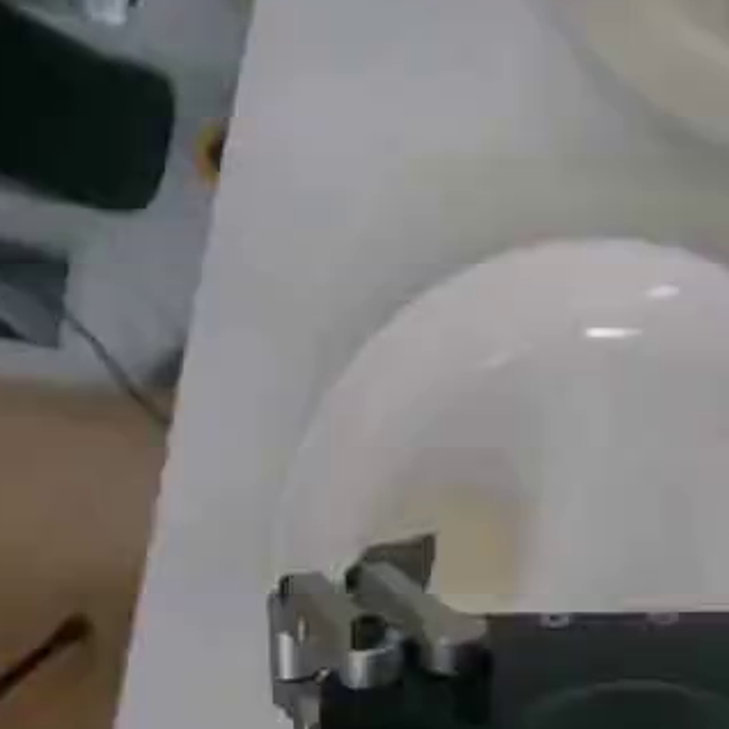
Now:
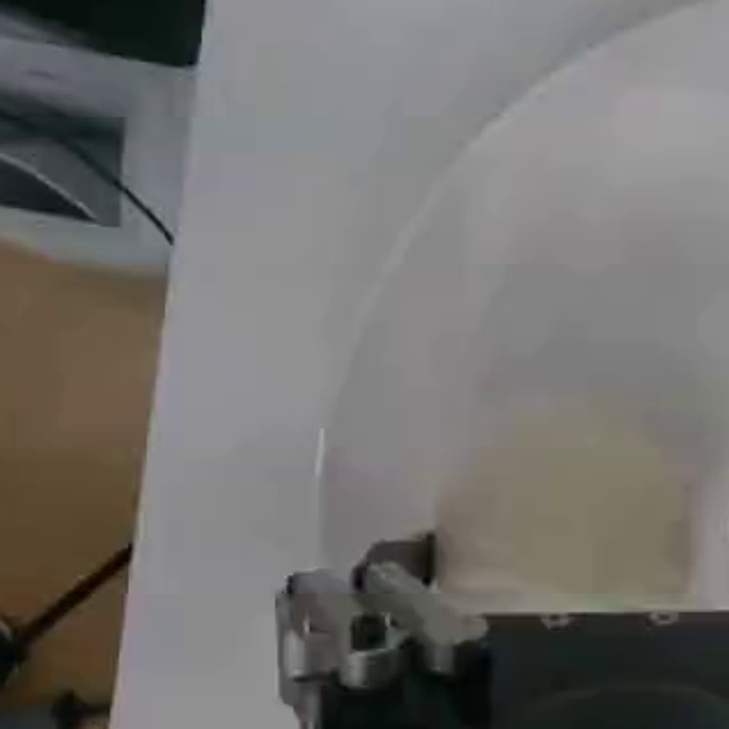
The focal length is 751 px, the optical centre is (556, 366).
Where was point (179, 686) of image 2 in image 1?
[173, 688]
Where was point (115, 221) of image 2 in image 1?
[54, 342]
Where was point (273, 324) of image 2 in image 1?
[245, 439]
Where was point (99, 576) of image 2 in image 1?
[11, 678]
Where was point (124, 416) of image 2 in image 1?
[43, 519]
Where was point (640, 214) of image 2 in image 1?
[476, 367]
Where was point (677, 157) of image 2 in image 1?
[496, 334]
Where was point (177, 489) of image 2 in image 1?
[176, 550]
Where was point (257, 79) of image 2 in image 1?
[237, 285]
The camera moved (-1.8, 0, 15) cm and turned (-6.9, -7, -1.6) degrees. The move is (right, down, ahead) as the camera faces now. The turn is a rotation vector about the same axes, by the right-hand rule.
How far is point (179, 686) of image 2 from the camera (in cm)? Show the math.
In image 1: (173, 688)
Lens distortion: small
With the camera's turn undone = (173, 688) rotated by (6.9, 7, 1.6) degrees = (288, 564)
Disparity in y = 564 − 686 = -122 px
Pixels from centre = 564 − 366 = 198 px
Depth = (focal length × move down − pixels from centre × move ahead) ÷ disparity = (751 × 0 − 198 × 15) ÷ (-122) = (0 − 2970) ÷ (-122) = -2970 ÷ (-122) = 24.3 cm
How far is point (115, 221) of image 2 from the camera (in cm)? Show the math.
In image 1: (54, 342)
Lens distortion: small
With the camera's turn undone = (54, 342) rotated by (6.9, 7, 1.6) degrees = (174, 243)
Disparity in x = 174 − 115 = 59 px
Pixels from centre = 174 − 556 = -382 px
Depth = (focal length × move right − pixels from centre × move ahead) ÷ disparity = (751 × (-1.8) − (-382) × 15) ÷ 59 = (-1351.8 − (-5730)) ÷ 59 = 4378.2 ÷ 59 = 74.2 cm
